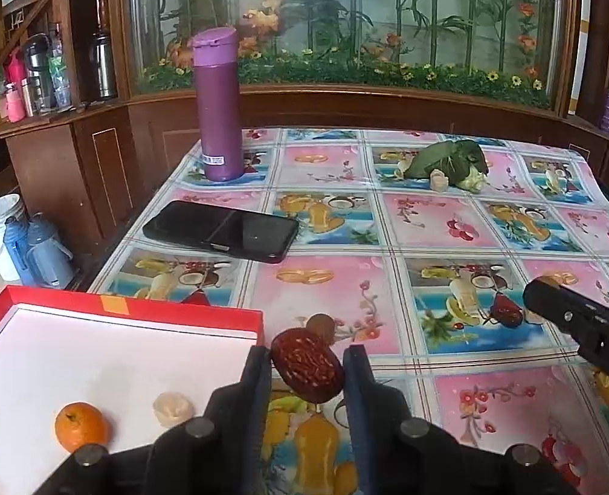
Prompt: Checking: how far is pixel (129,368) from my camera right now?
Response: Maybe 9.5 in.

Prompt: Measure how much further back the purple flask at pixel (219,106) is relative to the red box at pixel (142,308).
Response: 8.4 in more distance.

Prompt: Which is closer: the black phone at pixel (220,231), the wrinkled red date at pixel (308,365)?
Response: The wrinkled red date is closer to the camera.

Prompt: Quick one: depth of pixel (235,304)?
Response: Approximately 12.7 in.

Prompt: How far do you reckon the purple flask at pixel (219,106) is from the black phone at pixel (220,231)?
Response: roughly 7.9 in

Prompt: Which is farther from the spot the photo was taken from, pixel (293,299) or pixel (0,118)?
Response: I think pixel (0,118).

